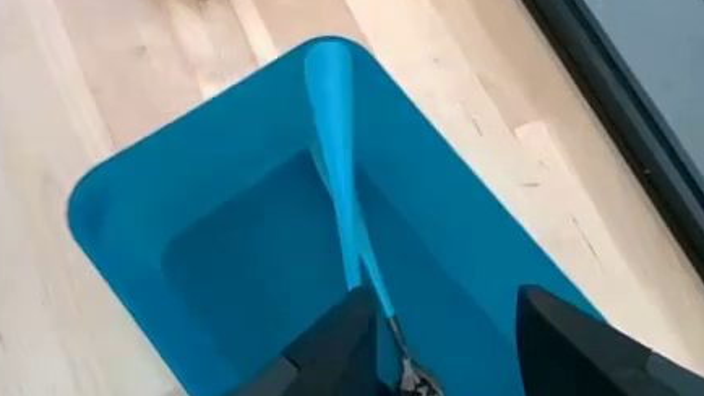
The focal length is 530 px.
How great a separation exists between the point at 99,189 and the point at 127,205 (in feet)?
0.055

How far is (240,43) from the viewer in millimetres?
291

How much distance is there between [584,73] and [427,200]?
13.6 cm

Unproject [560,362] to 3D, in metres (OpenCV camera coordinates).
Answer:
(0.033, 0.026, 0.079)

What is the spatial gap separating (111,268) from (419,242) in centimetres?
13.4

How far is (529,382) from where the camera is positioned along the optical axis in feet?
0.301

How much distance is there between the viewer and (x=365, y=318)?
0.287ft

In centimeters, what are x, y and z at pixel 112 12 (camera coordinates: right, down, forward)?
(-12.4, -9.6, 29.1)

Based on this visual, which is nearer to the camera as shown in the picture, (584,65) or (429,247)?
(429,247)

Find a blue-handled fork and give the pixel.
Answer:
[354,250]

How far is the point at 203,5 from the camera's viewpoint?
298mm

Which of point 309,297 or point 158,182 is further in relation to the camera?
point 309,297

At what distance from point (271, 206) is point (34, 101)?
126 millimetres

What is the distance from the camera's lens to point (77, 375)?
0.737 ft

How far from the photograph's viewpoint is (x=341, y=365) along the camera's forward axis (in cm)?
7.1

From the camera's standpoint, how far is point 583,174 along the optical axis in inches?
10.99

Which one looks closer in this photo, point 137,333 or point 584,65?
point 137,333

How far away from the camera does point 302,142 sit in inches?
10.31
